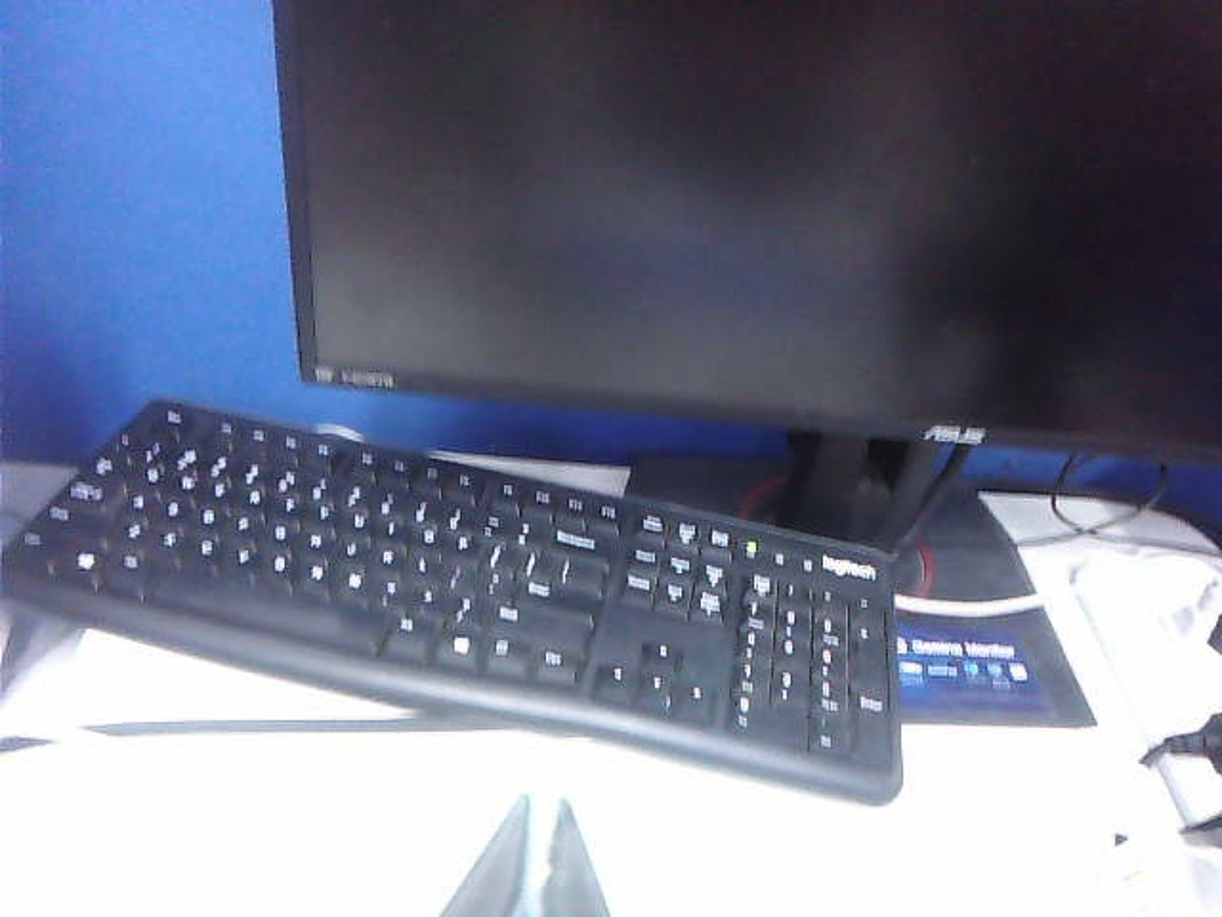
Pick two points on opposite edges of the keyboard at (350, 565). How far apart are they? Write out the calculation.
True span ≈ 43.8 cm
Edge pixels: (51, 503), (894, 679)
Span in pixels = √((894 − 51)² + (679 − 503)²) = 861 px
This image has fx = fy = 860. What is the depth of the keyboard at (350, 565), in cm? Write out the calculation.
Distance = focal length × true span ÷ span in pixels = 860 × 43.8 ÷ 861 = 43.7 cm
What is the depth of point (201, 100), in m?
0.434
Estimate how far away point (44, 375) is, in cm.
52.8
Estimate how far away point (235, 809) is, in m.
0.365
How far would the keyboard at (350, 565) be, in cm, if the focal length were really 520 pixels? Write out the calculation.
Distance = focal length × true span ÷ span in pixels = 520 × 43.8 ÷ 861 = 26.5 cm
